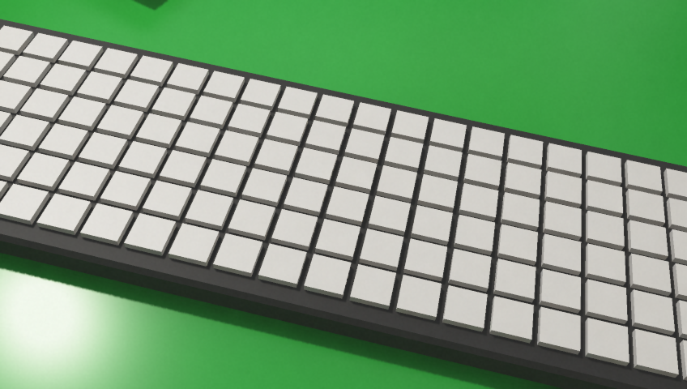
- The spot at [680, 120] further away than the keyboard seen at [344, 213]?
- Yep.
- Can you measure the keyboard seen at [344, 213] to the spot at [620, 228]? Tell me briefly.
- It comes to 123 mm.
- the depth at the spot at [190, 230]? Tell me briefly.
- 297 mm.
- How far is the spot at [33, 10] from where the picture was taken? Tell me briefly.
- The spot at [33, 10] sits about 407 mm away.
- Tell me how far into the scene the spot at [254, 191] sits, measured from the camera. Tell me briefly.
- About 313 mm from the camera.
- What's the distance from my viewpoint to the spot at [620, 228]? Tell me briefly.
- I'd estimate 317 mm.
- please estimate depth for the spot at [3, 252]
Tell me briefly.
- 299 mm or so.
- Estimate the true distance between the spot at [680, 120] and the spot at [254, 191]. Tell me briefly.
- About 243 mm, straight-line.
